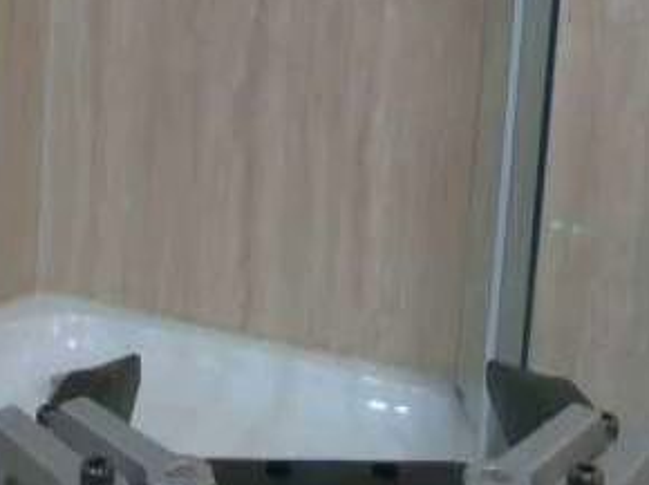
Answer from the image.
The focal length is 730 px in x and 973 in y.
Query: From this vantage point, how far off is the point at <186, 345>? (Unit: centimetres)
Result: 124.0 cm
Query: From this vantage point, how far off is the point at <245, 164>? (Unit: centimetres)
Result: 123.1 cm
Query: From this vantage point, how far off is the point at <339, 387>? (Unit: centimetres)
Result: 118.5 cm
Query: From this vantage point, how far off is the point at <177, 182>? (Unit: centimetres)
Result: 125.8 cm
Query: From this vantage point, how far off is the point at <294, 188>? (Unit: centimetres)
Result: 121.9 cm
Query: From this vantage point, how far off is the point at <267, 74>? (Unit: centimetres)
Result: 121.0 cm
